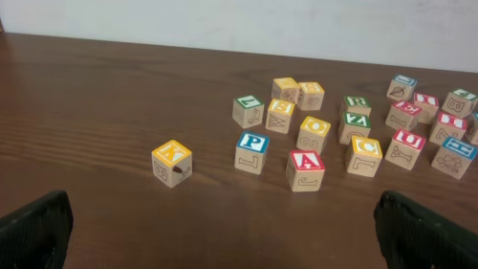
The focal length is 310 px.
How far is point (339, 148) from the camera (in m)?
0.375
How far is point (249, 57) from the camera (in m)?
0.593
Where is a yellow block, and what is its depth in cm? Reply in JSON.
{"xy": [171, 152], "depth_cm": 31.1}
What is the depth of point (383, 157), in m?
0.367
